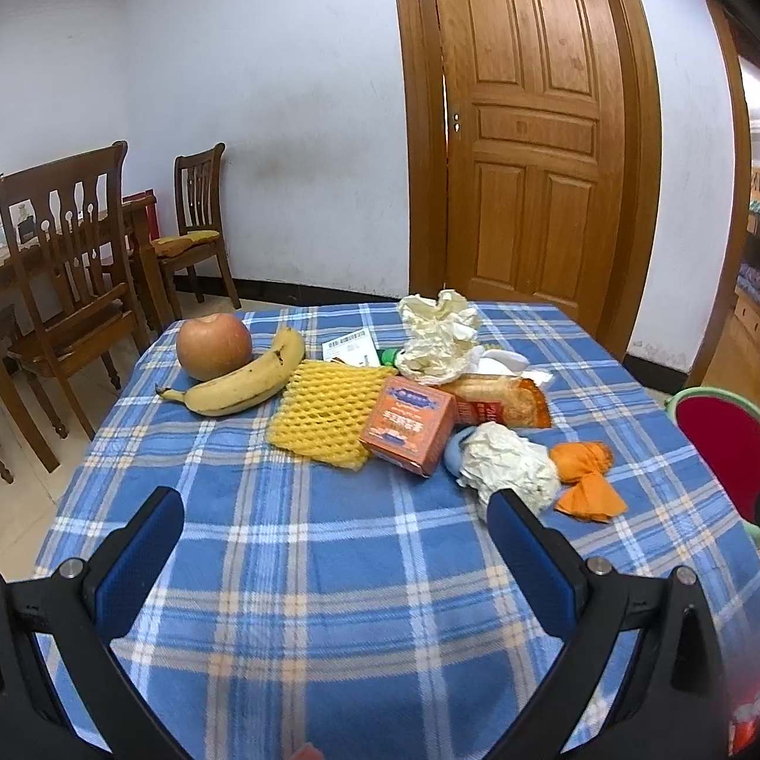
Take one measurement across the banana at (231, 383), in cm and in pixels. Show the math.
Physical size ≈ 12.1 cm
Endpoints: (186, 406), (304, 348)
Size in the image = sqrt((304 - 186)^2 + (406 - 348)^2) = 131 px
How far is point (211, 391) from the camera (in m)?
0.283
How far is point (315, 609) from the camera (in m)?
0.163
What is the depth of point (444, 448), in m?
0.236
